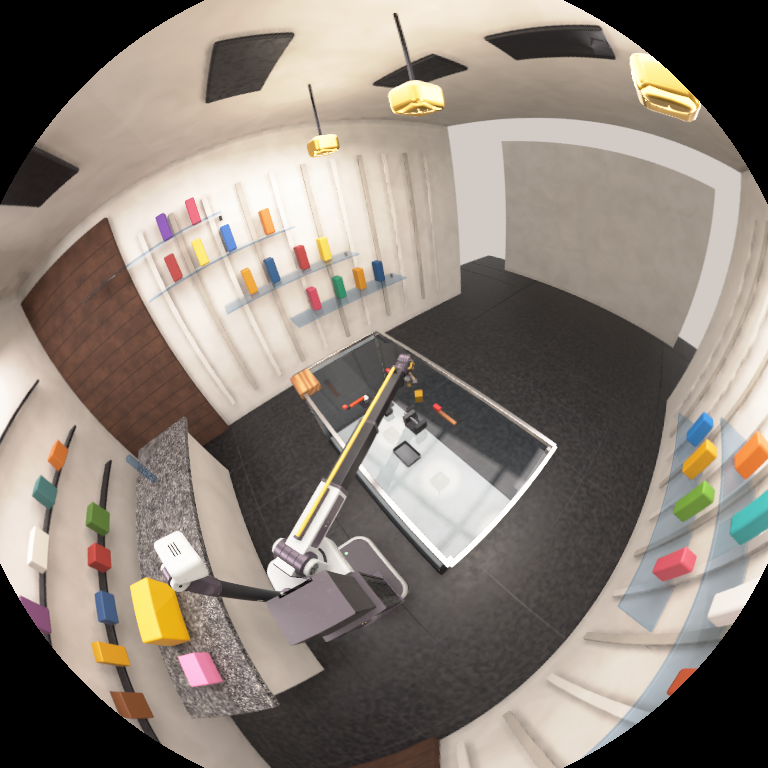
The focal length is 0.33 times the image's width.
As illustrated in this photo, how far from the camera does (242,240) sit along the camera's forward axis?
196.9cm

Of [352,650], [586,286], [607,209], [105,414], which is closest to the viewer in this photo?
[352,650]

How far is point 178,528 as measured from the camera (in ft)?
3.48

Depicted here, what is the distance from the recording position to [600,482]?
1583 millimetres

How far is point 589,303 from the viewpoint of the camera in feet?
11.97

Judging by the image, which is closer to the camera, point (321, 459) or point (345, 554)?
point (345, 554)

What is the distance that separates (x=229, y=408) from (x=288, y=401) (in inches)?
30.84

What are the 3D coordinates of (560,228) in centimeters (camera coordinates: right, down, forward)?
(333.5, -293.8, 337.8)

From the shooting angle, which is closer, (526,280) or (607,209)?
(607,209)

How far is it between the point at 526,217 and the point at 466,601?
5.96 meters

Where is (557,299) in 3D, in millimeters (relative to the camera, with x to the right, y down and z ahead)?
(3258, -1587, 3847)

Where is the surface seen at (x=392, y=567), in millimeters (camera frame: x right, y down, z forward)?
(55, 1186, 1355)

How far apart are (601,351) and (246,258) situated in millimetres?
4612

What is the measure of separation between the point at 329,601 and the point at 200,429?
9.562ft

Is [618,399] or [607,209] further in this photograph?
[607,209]

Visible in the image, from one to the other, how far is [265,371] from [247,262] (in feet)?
4.31

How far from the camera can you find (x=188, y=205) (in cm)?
134.2

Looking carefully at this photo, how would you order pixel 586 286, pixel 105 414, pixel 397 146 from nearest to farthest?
1. pixel 105 414
2. pixel 397 146
3. pixel 586 286

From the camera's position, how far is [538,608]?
1.06 metres

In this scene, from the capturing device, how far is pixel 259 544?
1744mm

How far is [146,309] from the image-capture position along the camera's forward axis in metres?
1.63

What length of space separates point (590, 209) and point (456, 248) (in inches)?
107.58

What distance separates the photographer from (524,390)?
2.52 m
